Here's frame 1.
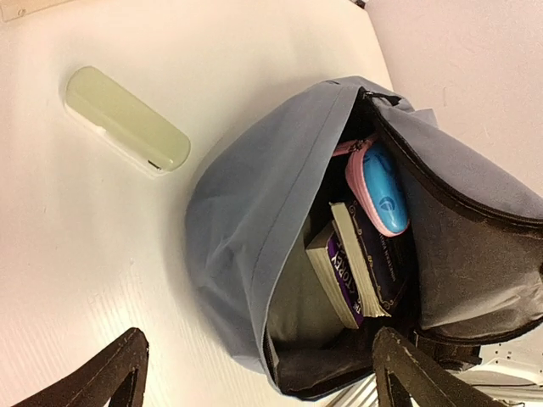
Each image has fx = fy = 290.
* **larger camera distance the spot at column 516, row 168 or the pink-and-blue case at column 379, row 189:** The spot at column 516, row 168
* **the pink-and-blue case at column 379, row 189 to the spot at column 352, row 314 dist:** 15.3 cm
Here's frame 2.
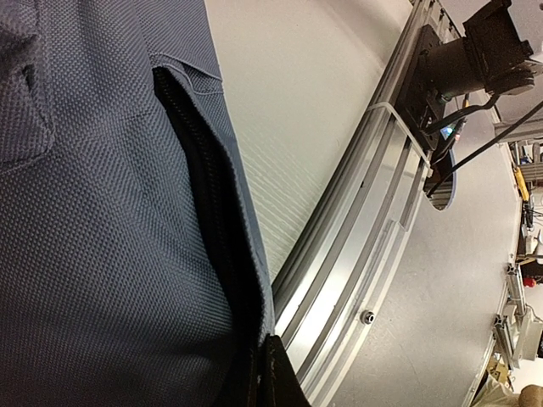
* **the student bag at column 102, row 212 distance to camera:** 6.8 cm
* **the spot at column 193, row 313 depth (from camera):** 8.7 cm
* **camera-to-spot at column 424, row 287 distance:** 26.3 cm
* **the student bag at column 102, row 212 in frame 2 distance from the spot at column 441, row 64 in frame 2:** 33.3 cm
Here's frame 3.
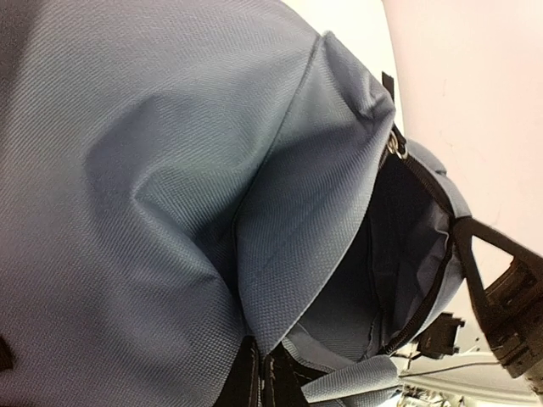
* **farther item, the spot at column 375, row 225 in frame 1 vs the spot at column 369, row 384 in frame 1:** The spot at column 369, row 384 in frame 1
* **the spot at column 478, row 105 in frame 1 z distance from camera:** 48.0 cm
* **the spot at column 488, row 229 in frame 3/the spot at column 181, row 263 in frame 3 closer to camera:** The spot at column 181, row 263 in frame 3
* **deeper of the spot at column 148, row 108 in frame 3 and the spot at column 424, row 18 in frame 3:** The spot at column 424, row 18 in frame 3
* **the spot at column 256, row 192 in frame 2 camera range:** 18.5 cm
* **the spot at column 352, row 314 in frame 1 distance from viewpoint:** 31.0 cm
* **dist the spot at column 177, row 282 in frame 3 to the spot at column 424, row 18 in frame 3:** 80.0 cm
